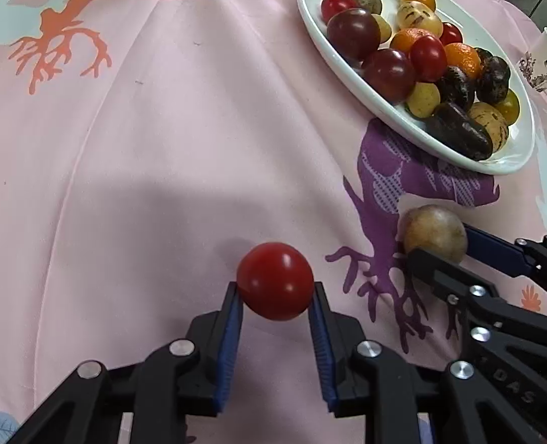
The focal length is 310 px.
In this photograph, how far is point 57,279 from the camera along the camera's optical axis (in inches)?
5.14

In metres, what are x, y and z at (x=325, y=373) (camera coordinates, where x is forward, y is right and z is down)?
(0.080, 0.015, 0.043)

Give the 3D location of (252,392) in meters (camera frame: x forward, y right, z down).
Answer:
(0.140, -0.011, 0.087)

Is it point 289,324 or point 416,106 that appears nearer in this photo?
point 289,324

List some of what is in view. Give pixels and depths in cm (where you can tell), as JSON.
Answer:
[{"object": "paper cup", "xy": [546, 60]}, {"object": "red cherry tomato", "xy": [275, 281], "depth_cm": 10.7}, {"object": "white oval plate", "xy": [315, 27], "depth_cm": 17.0}, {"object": "brown fruit", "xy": [434, 234], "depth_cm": 15.3}]

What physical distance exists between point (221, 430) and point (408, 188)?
0.183 meters

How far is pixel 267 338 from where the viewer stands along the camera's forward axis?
15.0 cm

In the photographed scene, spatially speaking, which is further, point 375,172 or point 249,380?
point 375,172

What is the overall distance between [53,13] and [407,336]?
0.364m

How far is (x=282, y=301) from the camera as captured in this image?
4.25 inches

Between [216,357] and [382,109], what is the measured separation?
0.519ft

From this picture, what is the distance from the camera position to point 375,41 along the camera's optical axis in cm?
18.0

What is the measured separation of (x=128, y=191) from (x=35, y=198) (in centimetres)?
5.9

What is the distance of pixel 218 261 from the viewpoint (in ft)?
0.504

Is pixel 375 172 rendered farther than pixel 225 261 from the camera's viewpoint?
Yes

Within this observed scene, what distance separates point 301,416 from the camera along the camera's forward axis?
0.141m

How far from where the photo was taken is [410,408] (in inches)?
2.22

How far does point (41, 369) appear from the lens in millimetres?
115
